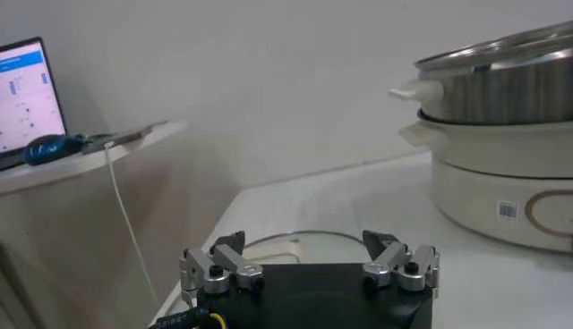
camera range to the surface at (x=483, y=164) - 311mm
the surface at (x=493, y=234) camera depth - 326mm
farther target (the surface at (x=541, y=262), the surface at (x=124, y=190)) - the surface at (x=124, y=190)
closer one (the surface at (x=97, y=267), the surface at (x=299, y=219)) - the surface at (x=299, y=219)
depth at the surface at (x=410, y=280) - 149mm
